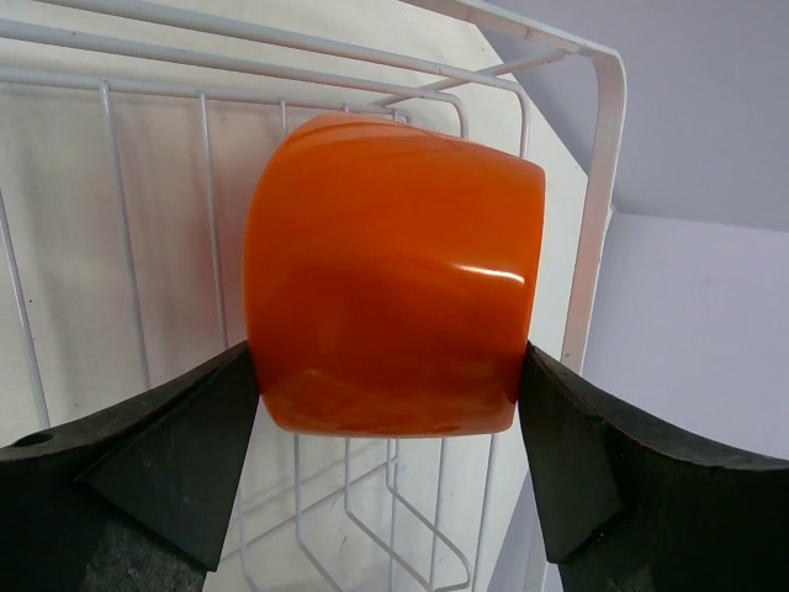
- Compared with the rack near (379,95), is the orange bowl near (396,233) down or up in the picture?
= down
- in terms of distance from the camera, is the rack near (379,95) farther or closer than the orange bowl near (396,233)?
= farther
